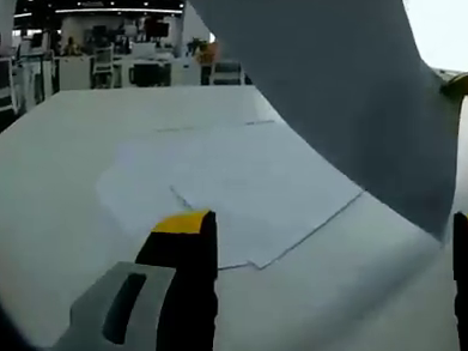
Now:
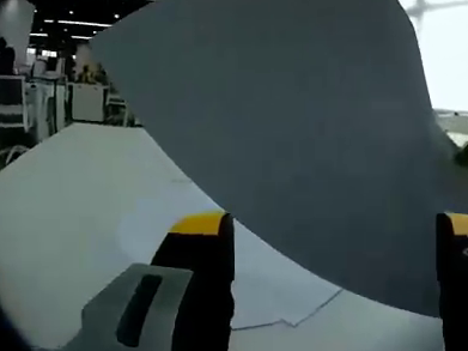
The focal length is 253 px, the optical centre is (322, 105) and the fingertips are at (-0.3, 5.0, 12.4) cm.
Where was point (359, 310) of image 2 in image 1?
[340, 241]
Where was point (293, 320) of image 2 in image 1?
[262, 262]
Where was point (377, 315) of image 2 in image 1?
[359, 244]
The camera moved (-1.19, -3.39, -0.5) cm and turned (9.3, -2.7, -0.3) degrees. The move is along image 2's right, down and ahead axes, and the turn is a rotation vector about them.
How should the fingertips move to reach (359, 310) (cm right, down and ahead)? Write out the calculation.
Match in image 1: (340, 241)
Lens distortion: too large to triangulate
Depth ~ 16.8 cm
Right of the camera ~ 3.3 cm
Down from the camera ~ 18.3 cm
From the fingertips = (right, down, depth) - fingertips = (3.3, 18.3, 16.8) - (-0.3, 5.0, 12.4) = (3.6, 13.3, 4.4) cm
If I closed now, would that point be between the fingertips? no
